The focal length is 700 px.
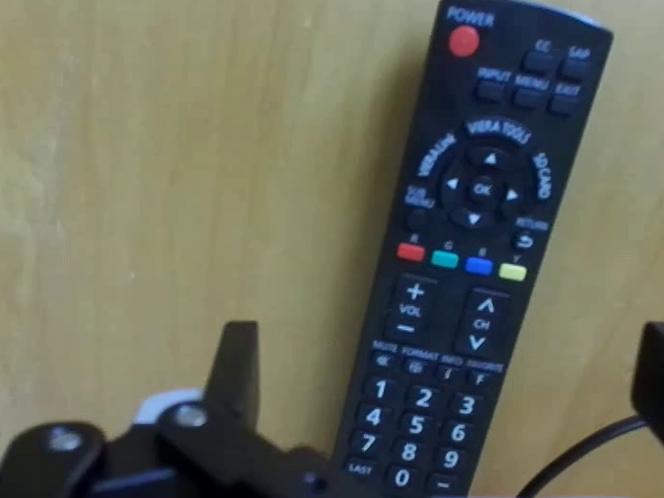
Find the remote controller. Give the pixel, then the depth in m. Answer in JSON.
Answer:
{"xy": [460, 250], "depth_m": 0.216}

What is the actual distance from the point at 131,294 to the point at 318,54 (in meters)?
0.105

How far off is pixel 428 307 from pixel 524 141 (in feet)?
0.188

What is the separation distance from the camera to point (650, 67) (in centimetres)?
22.0

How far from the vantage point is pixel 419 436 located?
0.235 m

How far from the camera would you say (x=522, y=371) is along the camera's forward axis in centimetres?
25.1

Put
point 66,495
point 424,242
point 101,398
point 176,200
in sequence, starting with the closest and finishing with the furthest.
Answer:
1. point 66,495
2. point 424,242
3. point 176,200
4. point 101,398

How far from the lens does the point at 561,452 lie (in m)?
0.261

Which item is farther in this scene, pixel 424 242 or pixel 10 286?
pixel 10 286

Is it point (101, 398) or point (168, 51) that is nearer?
point (168, 51)

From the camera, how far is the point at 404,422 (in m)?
0.231

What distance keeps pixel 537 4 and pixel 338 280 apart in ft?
0.349

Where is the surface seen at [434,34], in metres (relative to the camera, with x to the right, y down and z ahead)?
(0.028, -0.060, 0.200)

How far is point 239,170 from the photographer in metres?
0.232

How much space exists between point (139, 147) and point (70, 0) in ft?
0.158

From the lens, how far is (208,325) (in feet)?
0.818

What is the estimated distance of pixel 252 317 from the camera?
0.248 m

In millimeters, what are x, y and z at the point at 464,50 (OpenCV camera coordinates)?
(37, -55, 199)
